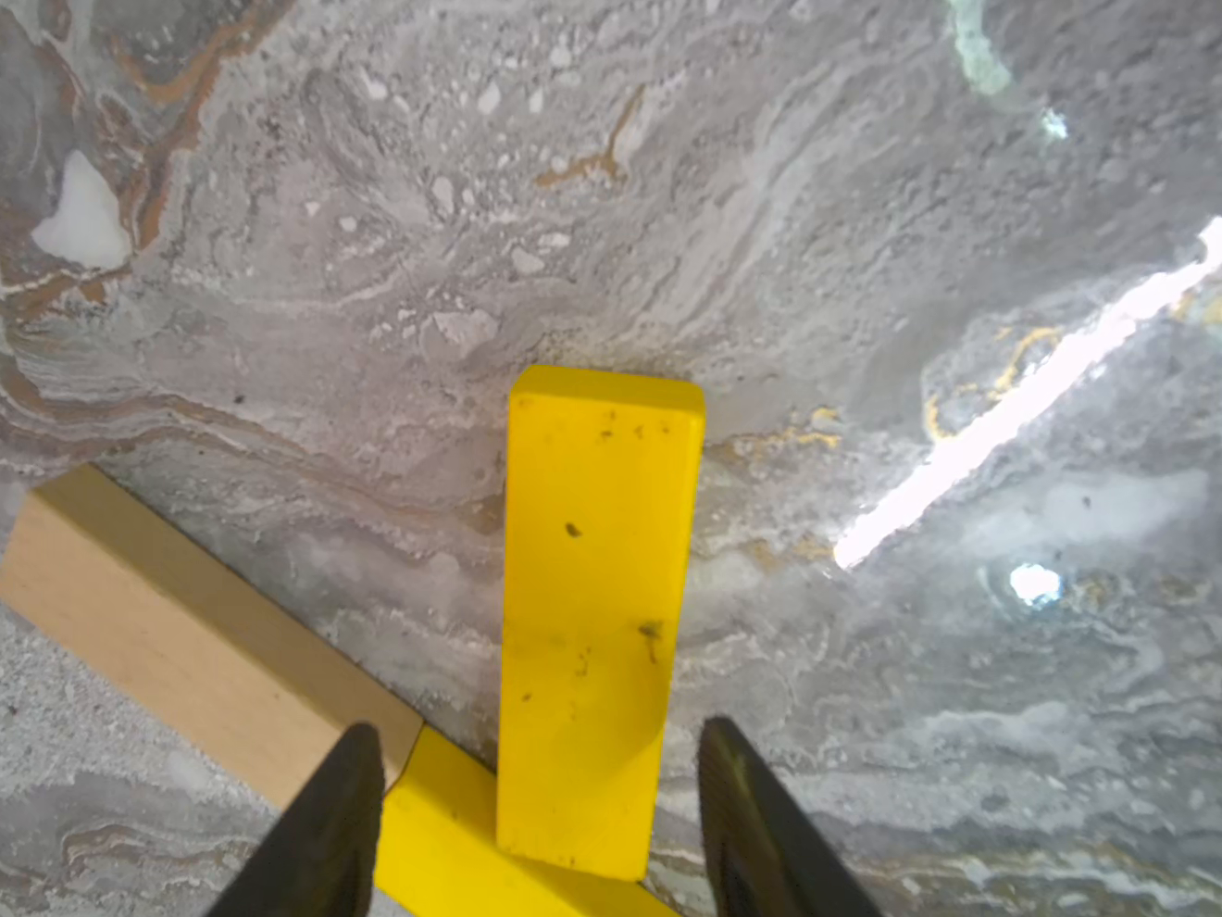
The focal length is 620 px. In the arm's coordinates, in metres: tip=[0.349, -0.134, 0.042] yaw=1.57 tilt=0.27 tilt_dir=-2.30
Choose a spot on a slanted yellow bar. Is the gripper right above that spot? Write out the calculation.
Slanted yellow bar: pixel (596, 602)
Going straight down, the gripper lands at: (558, 681)
Offset right in the image ≈ 0.006 m
Offset up in the image ≈ 0.016 m
Image right, in the arm's axes = (cos(yaw), sin(yaw)) = (cos(1.57), sin(1.57)) = (0.001, 1.000)
Image up, in the arm's axes = (-sin(yaw), cos(yaw)) = (-1.000, 0.001)
Move = offset right × image right + offset up × image up = 0.006 × (0.001, 1.000) + 0.016 × (-1.000, 0.001) = (-0.016, 0.006) m
Goal = tip + move = (0.349, -0.134) + (-0.016, 0.006) = (0.333, -0.128) m
Length of the move = √((-0.016)² + 0.006²) = 0.017 m
Lined up (within 0.02 m)? 0.017 < 0.02, so yes
